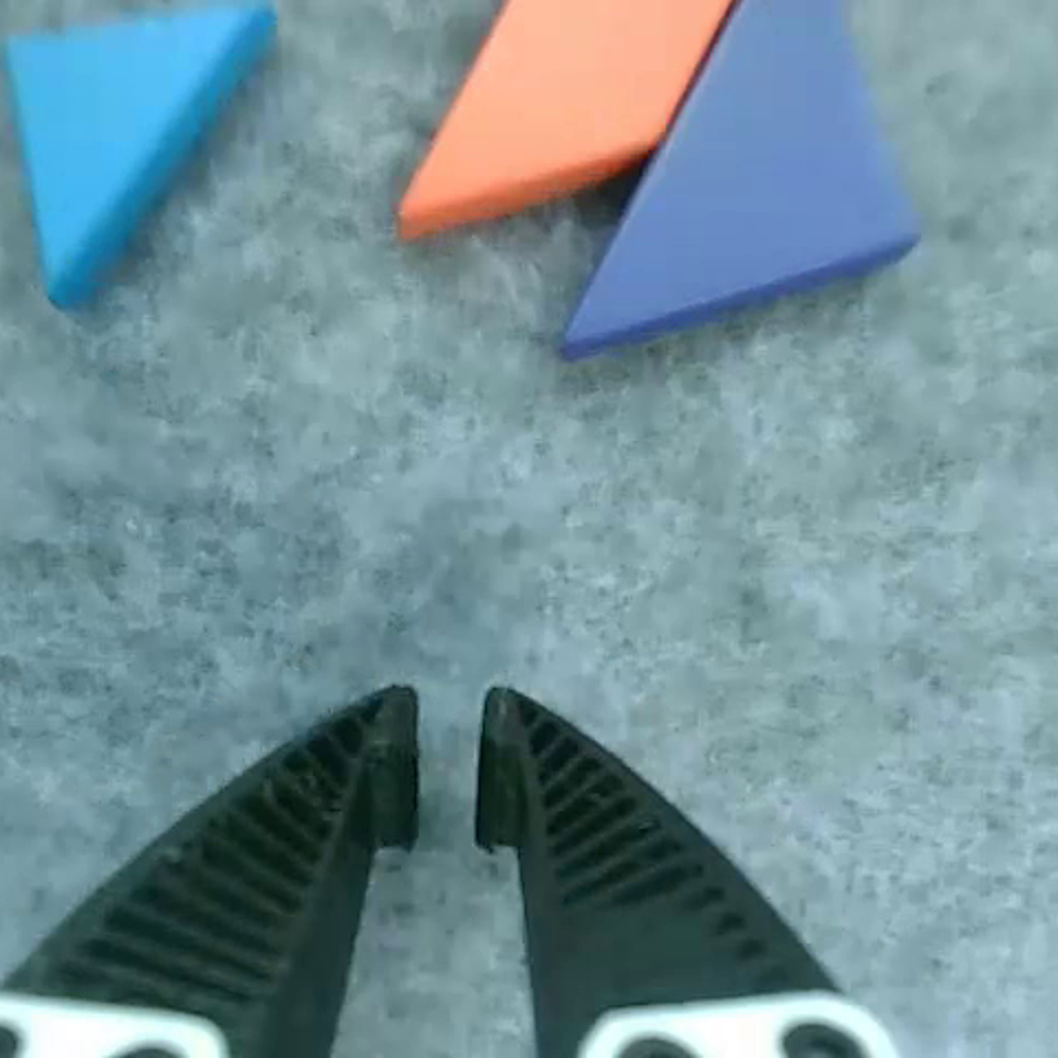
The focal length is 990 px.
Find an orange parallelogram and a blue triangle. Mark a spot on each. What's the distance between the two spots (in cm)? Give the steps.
Orange parallelogram: at (565, 98), depth ≈ 12.3 cm
Blue triangle: at (124, 120), depth ≈ 12.5 cm
Difference across the image ≈ 5.5 cm
Depth difference = 12.5 - 12.3 = 0.2 cm
Total distance = √(difference across the image² + depth difference²) = √(5.5² + 0.2²) = 5.5 cm
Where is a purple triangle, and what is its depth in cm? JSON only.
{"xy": [752, 190], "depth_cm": 12.1}
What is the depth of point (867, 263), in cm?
12.2
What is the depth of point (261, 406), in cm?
13.0
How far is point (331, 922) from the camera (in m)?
0.094
